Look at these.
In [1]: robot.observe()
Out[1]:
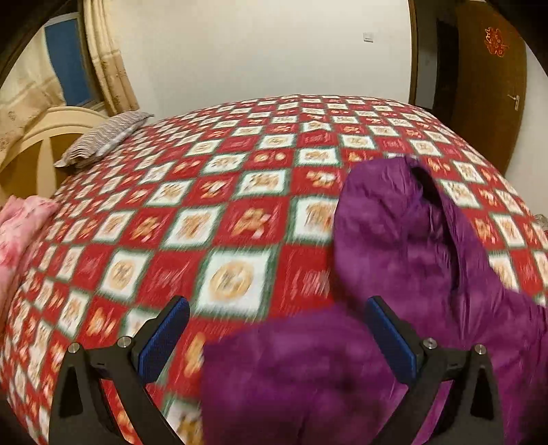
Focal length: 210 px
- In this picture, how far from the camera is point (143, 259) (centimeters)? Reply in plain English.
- The camera is 27.4 cm from point (143, 259).
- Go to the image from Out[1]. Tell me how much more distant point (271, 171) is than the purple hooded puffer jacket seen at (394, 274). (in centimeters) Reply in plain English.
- Looks like 19.6 cm.
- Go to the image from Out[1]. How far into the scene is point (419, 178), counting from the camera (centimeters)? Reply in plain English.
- 23.3 cm from the camera.
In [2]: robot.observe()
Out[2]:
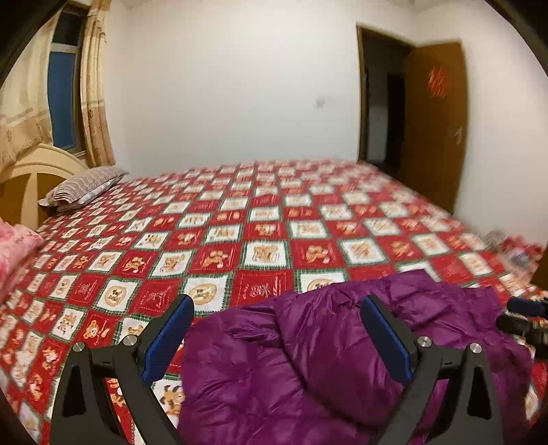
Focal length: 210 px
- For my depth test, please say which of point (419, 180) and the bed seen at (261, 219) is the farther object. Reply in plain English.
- Point (419, 180) lies farther out.
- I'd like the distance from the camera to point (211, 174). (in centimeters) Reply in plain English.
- Maybe 100.4 cm.
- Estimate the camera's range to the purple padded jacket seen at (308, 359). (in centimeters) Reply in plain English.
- Approximately 19.7 cm.
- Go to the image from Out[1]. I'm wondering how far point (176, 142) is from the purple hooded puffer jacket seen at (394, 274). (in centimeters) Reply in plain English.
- About 68.9 cm, straight-line.
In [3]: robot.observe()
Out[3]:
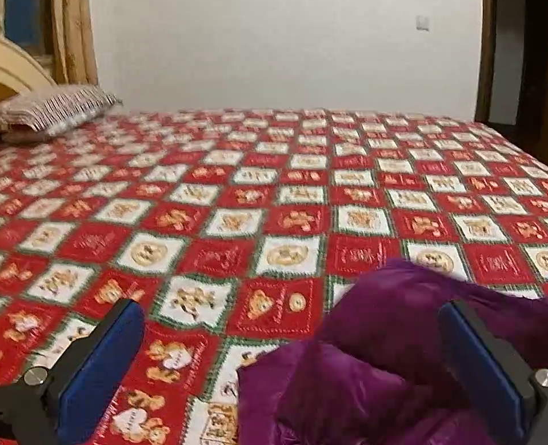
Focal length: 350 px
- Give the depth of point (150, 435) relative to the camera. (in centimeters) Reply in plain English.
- It's 23.1 cm away.
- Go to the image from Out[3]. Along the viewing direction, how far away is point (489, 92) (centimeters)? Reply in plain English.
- I'd say 333.8 cm.
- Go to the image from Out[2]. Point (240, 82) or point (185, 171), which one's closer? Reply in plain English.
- Point (185, 171) is closer.
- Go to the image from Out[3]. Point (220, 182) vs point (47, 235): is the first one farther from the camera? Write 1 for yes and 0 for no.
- 1
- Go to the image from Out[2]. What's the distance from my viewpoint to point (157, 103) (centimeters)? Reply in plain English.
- Around 146.4 cm.
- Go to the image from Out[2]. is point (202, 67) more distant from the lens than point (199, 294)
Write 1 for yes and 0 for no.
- 1
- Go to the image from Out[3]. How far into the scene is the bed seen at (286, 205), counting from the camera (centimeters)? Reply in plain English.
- 56.9 cm, roughly.
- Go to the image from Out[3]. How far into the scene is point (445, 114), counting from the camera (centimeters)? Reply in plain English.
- It's 206.7 cm away.
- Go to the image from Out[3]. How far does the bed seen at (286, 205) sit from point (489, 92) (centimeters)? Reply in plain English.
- The distance is about 399.8 cm.
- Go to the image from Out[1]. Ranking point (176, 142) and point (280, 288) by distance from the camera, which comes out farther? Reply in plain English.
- It's point (176, 142).
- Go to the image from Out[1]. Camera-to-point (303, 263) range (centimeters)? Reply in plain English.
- Around 23.0 cm.
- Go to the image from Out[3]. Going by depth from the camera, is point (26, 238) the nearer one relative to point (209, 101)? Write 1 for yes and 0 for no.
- 1
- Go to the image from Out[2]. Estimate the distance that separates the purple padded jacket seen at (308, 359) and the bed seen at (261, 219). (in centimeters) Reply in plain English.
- That's roughly 38.9 cm.
